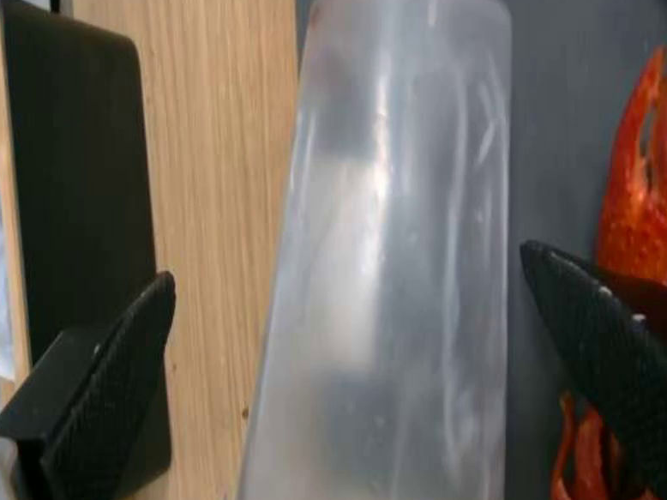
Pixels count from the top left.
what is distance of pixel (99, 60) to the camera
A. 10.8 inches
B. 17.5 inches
A. 10.8 inches
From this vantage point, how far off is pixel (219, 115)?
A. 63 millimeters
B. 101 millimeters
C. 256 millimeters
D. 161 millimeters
C. 256 millimeters
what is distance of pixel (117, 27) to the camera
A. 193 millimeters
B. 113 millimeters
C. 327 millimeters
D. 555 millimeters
C. 327 millimeters
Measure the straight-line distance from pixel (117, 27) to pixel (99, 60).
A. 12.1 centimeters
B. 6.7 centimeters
B. 6.7 centimeters
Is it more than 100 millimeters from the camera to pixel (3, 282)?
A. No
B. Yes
B. Yes
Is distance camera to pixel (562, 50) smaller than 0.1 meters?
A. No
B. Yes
A. No
